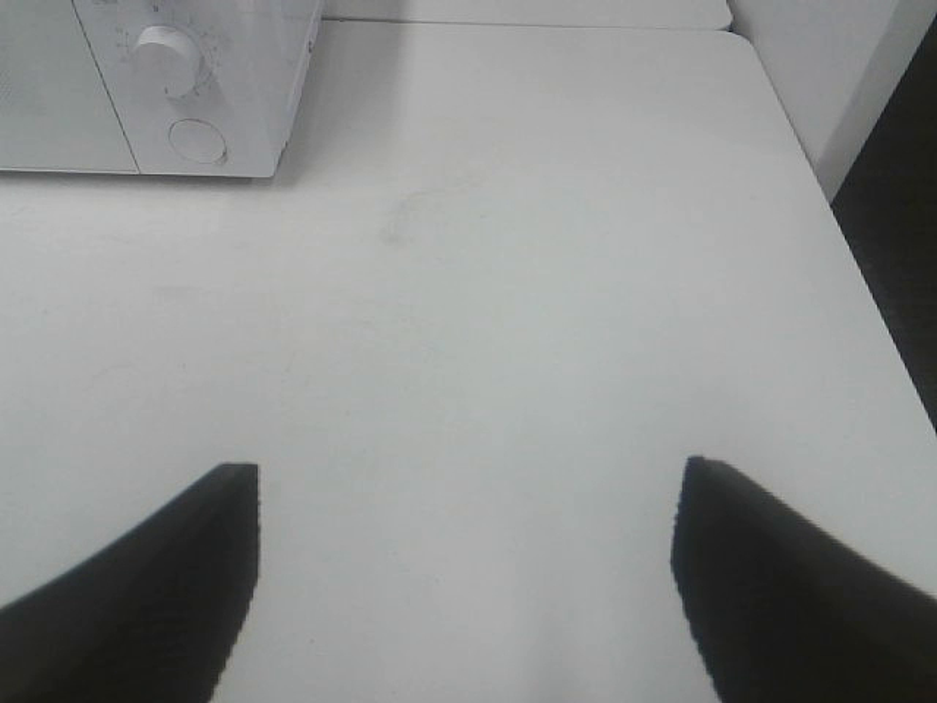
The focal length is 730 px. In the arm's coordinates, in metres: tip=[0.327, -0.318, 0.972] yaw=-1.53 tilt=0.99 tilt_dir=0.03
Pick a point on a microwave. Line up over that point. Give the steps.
Microwave: at (119, 87)
Going straight down, the gripper lands: below the image
Error right in the image ~ -0.206 m
Error up in the image ~ 0.342 m
Image right, in the arm's axes = (cos(yaw), sin(yaw)) = (cos(-1.53), sin(-1.53)) = (0.041, -0.999)
Image up, in the arm's axes = (-sin(yaw), cos(yaw)) = (0.999, 0.041)
Move = error right * image right + error up * image up = -0.206 * (0.041, -0.999) + 0.342 * (0.999, 0.041) = (0.333, 0.220) m
New position = tip + move = (0.327, -0.318) + (0.333, 0.220) = (0.660, -0.098) m
Length of the move = sqrt(0.333**2 + 0.220**2) = 0.399 m
Lined up before the move (within 0.02 m)? 0.399 >= 0.02, so no
